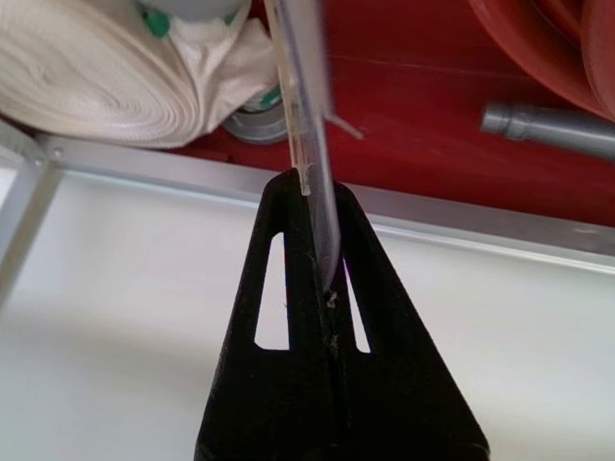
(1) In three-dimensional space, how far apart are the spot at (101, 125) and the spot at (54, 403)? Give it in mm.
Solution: 258 millimetres
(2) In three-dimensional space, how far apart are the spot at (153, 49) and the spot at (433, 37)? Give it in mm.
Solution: 264 millimetres
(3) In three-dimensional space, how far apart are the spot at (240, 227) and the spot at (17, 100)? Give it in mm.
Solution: 223 millimetres
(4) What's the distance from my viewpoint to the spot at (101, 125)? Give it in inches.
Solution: 18.5 inches
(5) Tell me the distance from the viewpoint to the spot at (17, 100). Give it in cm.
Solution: 43.4 centimetres
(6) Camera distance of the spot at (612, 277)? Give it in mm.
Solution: 448 millimetres
